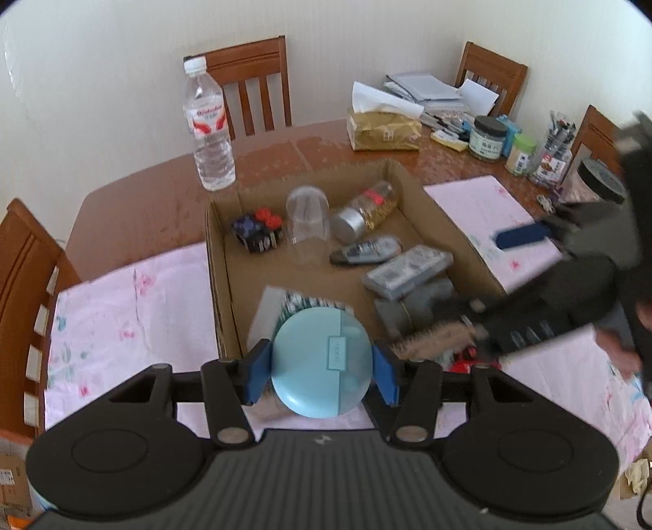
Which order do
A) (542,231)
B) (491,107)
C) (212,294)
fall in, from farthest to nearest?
1. (491,107)
2. (212,294)
3. (542,231)

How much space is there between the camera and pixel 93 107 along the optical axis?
801mm

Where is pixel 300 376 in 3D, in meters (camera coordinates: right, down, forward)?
(-0.010, 0.047, 0.134)

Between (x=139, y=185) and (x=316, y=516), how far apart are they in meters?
0.629

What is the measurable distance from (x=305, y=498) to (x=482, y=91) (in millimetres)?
1519

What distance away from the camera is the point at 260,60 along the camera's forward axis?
92.2 centimetres

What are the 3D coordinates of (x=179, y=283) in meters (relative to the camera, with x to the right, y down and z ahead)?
(-0.179, 0.012, 0.351)

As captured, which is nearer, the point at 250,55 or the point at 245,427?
the point at 245,427

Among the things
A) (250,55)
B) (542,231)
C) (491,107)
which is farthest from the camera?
(491,107)

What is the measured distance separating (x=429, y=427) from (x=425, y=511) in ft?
0.087

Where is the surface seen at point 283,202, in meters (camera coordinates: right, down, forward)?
(-0.050, -0.092, 0.380)

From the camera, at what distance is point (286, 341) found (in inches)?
5.59

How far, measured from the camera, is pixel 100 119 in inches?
33.66

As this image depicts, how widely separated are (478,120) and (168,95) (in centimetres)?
108.7

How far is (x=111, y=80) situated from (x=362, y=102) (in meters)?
1.012

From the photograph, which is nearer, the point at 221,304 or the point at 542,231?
the point at 542,231

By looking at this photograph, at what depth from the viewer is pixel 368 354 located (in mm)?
141

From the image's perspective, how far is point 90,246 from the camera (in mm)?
410

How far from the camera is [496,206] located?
1.415 feet

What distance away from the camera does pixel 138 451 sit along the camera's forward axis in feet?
0.155

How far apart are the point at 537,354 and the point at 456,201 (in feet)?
0.873

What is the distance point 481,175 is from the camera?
0.491m

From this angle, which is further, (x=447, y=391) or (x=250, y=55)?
(x=250, y=55)
